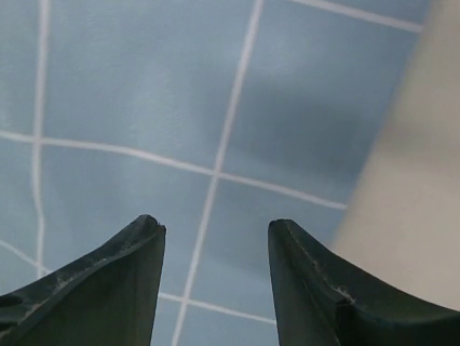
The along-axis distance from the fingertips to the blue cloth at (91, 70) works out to 10.4 centimetres.
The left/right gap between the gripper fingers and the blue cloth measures 6.8 centimetres left.
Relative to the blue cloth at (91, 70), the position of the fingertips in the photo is lower.
